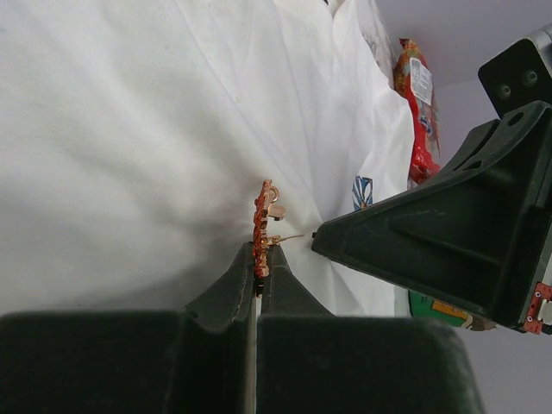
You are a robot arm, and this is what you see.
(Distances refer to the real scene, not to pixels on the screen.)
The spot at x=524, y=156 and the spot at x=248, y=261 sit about 13 centimeters from each other.
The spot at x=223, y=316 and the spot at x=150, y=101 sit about 8 centimeters from each other.
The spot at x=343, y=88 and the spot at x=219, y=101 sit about 19 centimeters from each other.
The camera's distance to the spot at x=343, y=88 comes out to 31 centimeters.
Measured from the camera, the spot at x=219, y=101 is 15 centimeters away.
